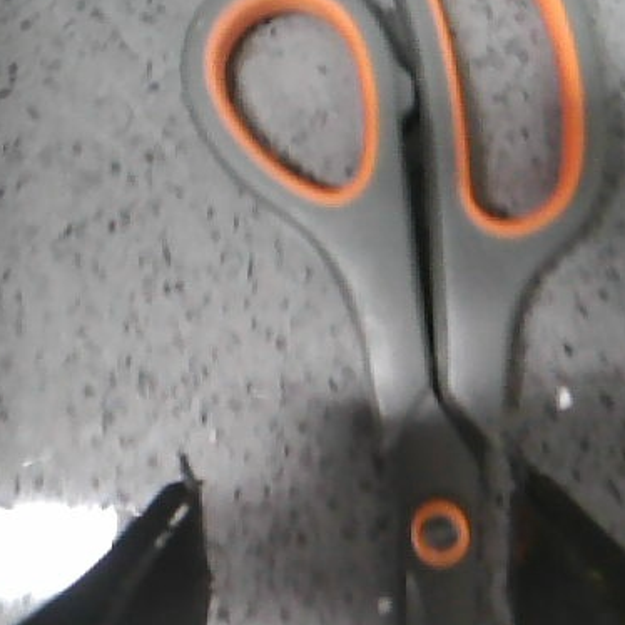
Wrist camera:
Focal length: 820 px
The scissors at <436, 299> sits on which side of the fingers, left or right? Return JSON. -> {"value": "right"}
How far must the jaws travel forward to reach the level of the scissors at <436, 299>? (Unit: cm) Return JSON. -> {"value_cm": 4.5}
